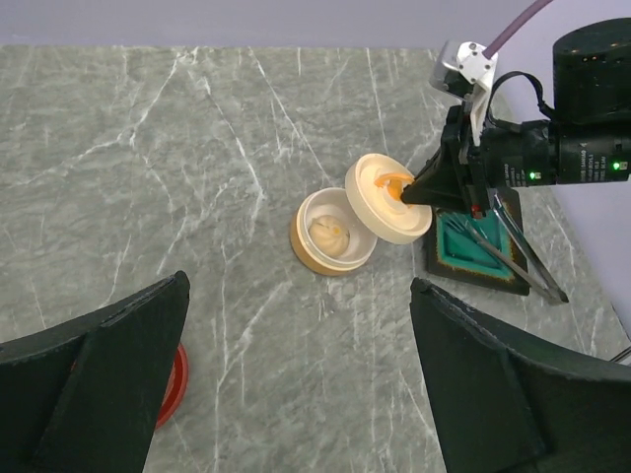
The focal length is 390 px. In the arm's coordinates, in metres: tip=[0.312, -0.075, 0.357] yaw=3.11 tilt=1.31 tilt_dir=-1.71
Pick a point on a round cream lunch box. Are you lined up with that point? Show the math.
Round cream lunch box: at (336, 232)
Where the gripper would land if lowered straight down: (199, 362)
Gap right in the image ≈ 0.152 m
Gap up in the image ≈ 0.171 m
Image right, in the arm's axes = (cos(yaw), sin(yaw)) = (cos(3.11), sin(3.11)) = (-1.000, 0.032)
Image up, in the arm's axes = (-sin(yaw), cos(yaw)) = (-0.032, -1.000)
Move = gap right × image right + gap up × image up = 0.152 × (-1.000, 0.032) + 0.171 × (-0.032, -1.000) = (-0.157, -0.166) m
Goal = tip + move = (0.312, -0.075) + (-0.157, -0.166) = (0.155, -0.241) m
Distance to move = √((-0.157)² + (-0.166)²) = 0.228 m
Lined up (within 0.02 m)? 0.228 ≥ 0.02, so no
